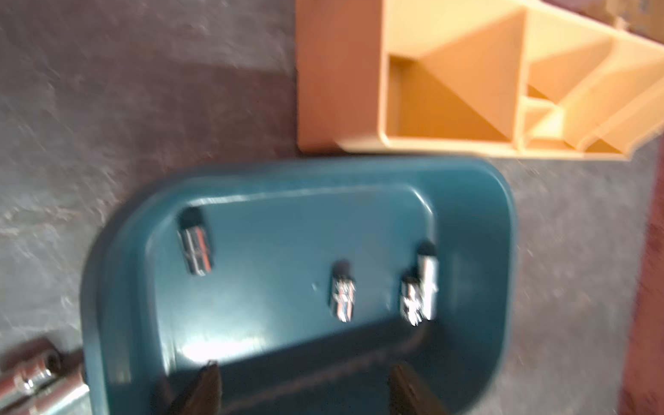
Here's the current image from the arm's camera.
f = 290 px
The depth of pixel x=538, y=234 is 343 mm.
Looking through the camera, pixel x=602, y=200 is about 400 mm away.
Measured from the camera, pixel x=313, y=246 is 208 mm away.
Of pixel x=631, y=174 and pixel x=81, y=218, the one farther from the camera is pixel x=631, y=174.
